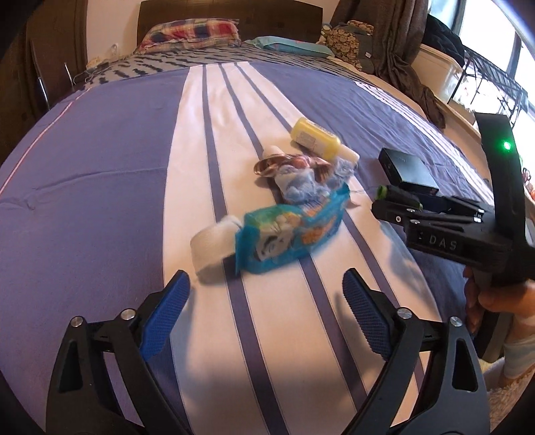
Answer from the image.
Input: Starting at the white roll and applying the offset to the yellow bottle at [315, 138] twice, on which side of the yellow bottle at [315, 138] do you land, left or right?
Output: right
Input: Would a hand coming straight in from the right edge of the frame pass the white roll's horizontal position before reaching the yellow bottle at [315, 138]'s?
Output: no
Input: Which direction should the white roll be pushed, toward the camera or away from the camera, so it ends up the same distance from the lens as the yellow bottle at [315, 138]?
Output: away from the camera
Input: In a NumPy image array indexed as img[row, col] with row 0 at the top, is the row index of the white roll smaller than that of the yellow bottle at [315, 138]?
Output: no
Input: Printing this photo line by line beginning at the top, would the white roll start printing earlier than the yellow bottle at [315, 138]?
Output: no
